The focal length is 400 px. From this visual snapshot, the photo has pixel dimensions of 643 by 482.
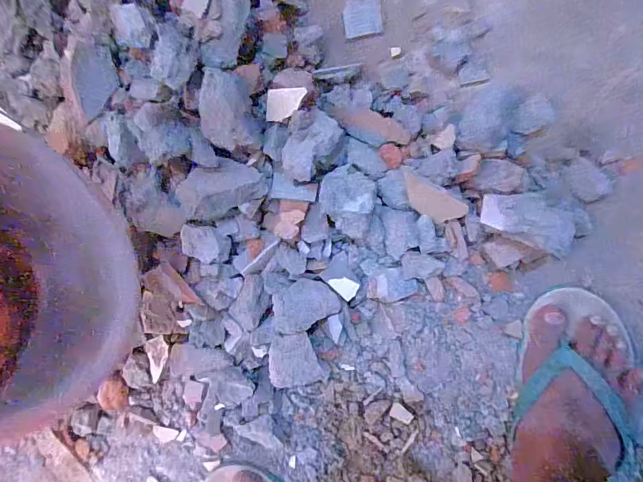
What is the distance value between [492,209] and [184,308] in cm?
35.6

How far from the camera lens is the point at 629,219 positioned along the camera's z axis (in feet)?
1.383

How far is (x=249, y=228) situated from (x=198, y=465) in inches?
12.40

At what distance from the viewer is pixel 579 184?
0.425 meters

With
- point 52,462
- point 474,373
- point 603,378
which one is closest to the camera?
point 603,378

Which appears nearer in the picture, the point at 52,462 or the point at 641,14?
the point at 641,14

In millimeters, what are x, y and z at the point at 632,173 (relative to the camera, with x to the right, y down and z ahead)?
(320, -69, 416)

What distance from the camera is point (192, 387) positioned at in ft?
1.615

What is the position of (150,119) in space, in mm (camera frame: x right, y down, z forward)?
(-158, -112, 373)

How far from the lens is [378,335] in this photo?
1.523 ft

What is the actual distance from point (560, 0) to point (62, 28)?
1.707 ft

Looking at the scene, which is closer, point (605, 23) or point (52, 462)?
point (605, 23)

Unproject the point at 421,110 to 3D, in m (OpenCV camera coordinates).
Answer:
(0.108, -0.141, 0.435)

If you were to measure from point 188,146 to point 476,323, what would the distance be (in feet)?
1.176

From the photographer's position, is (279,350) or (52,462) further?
(52,462)

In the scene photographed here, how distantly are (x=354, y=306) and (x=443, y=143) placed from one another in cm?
20.3

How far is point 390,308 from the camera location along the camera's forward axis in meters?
0.460

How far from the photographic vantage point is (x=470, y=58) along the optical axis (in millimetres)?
435

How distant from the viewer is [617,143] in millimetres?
415

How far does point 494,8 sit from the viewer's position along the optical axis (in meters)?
0.431

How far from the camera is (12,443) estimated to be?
1.819 ft

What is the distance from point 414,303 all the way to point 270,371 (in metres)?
0.182

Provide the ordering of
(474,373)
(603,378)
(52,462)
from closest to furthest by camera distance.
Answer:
(603,378) < (474,373) < (52,462)
